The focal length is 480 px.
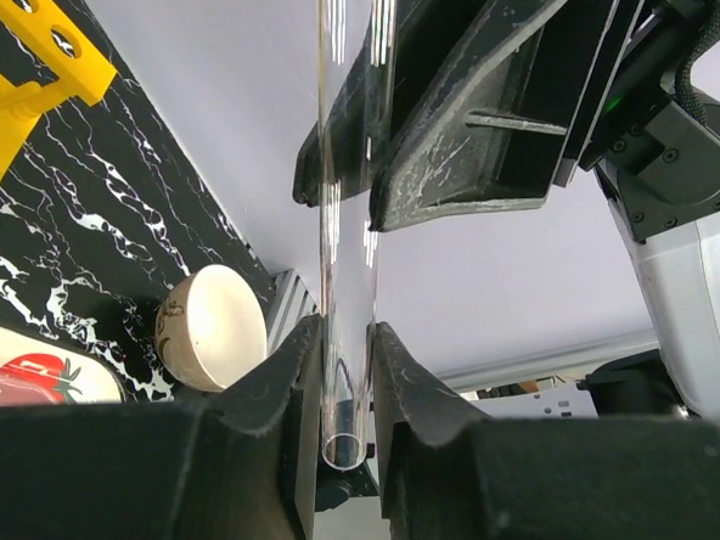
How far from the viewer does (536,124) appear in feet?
0.445

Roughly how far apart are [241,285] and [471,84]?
394 millimetres

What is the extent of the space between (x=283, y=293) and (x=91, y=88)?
1.345ft

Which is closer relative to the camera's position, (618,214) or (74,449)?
(74,449)

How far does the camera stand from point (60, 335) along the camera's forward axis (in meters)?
0.342

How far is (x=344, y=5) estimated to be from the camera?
86mm

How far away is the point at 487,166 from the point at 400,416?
90mm

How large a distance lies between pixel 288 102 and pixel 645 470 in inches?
23.63

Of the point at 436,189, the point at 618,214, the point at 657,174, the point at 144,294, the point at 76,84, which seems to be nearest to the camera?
the point at 436,189

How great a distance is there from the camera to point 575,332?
2.474 ft

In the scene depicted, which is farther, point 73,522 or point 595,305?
point 595,305

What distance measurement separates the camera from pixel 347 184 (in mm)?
104

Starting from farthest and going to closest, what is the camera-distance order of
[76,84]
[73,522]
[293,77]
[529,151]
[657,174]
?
[293,77], [76,84], [657,174], [529,151], [73,522]

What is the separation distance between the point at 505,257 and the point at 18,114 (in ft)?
1.889

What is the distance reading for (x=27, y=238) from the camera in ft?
1.112

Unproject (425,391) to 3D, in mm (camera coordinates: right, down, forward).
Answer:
(12, 23, 90)

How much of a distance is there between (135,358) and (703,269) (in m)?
0.415

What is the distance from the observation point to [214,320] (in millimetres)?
449

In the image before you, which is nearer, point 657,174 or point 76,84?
point 657,174

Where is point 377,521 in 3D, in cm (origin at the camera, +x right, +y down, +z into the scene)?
(2.9, 40.8, 76.4)

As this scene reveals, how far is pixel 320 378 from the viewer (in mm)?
127

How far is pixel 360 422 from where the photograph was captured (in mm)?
131

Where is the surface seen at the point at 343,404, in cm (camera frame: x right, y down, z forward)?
(-0.4, 3.6, 12.7)
